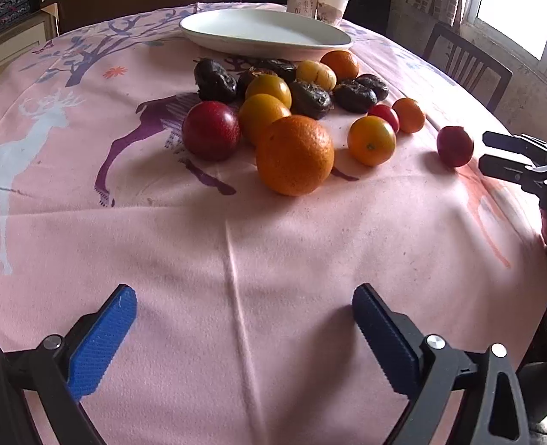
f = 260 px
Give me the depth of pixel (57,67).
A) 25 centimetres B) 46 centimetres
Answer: A)
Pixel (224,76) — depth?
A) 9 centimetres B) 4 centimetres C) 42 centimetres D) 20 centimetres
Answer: D)
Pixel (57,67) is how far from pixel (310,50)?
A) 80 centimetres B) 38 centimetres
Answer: B)
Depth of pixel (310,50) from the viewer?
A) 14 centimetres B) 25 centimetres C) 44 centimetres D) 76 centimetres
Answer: B)
